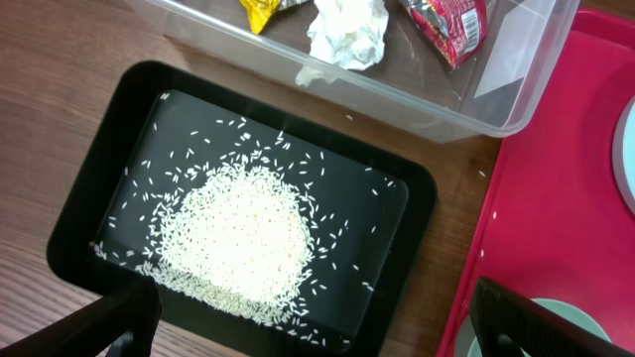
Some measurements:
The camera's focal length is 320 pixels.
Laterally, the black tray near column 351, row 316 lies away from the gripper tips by 3.0 centimeters to the right.
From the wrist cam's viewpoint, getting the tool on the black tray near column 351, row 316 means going down.
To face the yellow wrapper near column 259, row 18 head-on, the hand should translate 5.2 centimeters to the left and 7.6 centimeters up.
